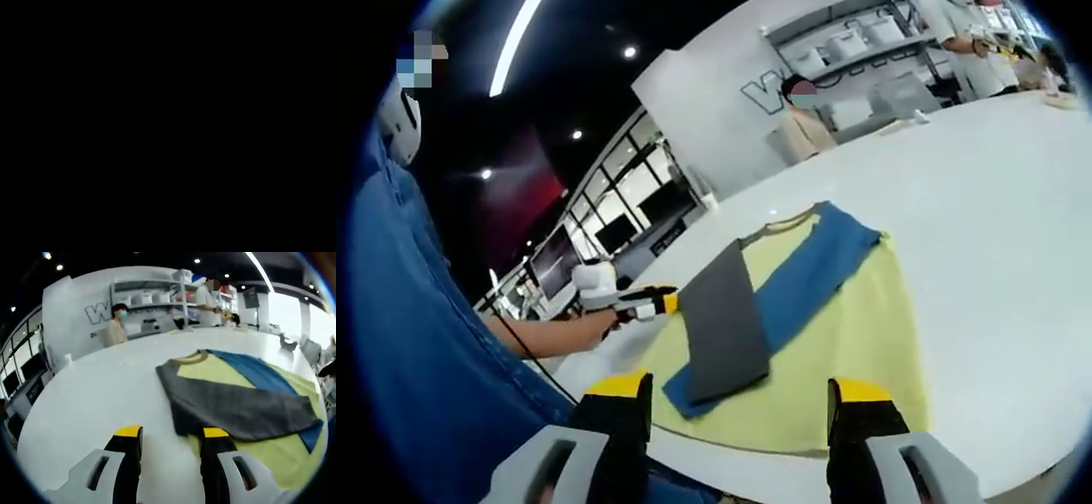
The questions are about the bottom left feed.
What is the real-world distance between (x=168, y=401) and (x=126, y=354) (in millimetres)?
388

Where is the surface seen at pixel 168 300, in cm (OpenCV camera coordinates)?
(-4.1, -164.8, 196.7)

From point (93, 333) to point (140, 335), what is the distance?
1158 millimetres

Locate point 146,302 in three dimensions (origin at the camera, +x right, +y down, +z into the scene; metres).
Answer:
(-0.470, -1.487, 1.790)

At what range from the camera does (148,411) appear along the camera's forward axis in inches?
6.56

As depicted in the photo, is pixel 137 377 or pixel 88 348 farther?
pixel 88 348

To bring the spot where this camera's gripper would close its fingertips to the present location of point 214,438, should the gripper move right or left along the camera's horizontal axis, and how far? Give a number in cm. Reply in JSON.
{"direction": "right", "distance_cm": 3.7}

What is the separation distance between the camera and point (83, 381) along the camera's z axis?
290mm

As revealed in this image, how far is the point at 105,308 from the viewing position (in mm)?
1808

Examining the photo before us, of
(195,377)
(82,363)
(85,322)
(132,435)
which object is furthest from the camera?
(85,322)

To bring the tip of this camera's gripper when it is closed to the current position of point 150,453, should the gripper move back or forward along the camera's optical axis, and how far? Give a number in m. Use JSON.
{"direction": "back", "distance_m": 0.020}

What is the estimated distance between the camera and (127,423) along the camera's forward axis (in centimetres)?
14.6

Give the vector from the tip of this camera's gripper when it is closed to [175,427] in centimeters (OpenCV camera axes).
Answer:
(0.8, 0.9, 0.2)

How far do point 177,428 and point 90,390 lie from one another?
0.25m

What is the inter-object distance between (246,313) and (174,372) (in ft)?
18.07

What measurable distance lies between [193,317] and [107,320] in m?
2.43

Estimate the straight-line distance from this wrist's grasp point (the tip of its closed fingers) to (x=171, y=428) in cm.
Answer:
1.9

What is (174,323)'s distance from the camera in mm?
1831

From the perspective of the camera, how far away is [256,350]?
0.38 meters

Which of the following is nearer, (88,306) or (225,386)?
(225,386)

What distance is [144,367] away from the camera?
1.050ft

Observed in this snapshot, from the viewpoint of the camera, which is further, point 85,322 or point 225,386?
point 85,322

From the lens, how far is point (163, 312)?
102.63 inches

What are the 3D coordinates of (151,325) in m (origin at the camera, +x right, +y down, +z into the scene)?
(-0.485, -1.315, 2.571)

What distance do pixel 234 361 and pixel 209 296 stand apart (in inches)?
61.38

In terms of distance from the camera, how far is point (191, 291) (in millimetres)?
2518

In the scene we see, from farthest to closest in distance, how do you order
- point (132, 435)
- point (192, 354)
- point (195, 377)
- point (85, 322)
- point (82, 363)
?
1. point (85, 322)
2. point (82, 363)
3. point (192, 354)
4. point (195, 377)
5. point (132, 435)
